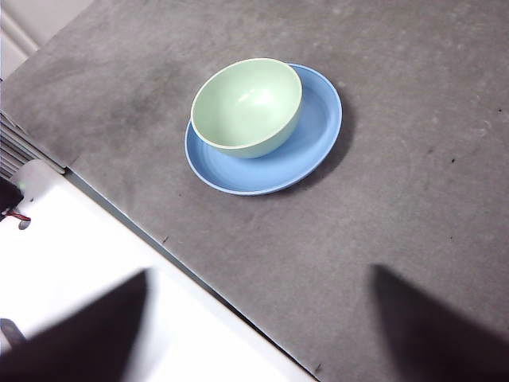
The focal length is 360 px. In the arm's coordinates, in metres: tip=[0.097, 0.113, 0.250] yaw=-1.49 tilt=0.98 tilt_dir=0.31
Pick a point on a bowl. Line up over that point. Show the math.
Bowl: pixel (246, 106)
Where the gripper would land: (344, 365)
Gap right in the image ~ -0.088 m
Gap up in the image ~ 0.303 m
Image right, in the arm's axes = (cos(yaw), sin(yaw)) = (cos(-1.49), sin(-1.49)) = (0.081, -0.997)
Image up, in the arm's axes = (-sin(yaw), cos(yaw)) = (0.997, 0.081)
Move = gap right * image right + gap up * image up = -0.088 * (0.081, -0.997) + 0.303 * (0.997, 0.081) = (0.295, 0.112) m
Target = tip + move = (0.097, 0.113) + (0.295, 0.112) = (0.392, 0.225) m
Length of the move = sqrt(0.295**2 + 0.112**2) = 0.316 m
Lined up before the move (within 0.02 m)? 0.316 >= 0.02, so no
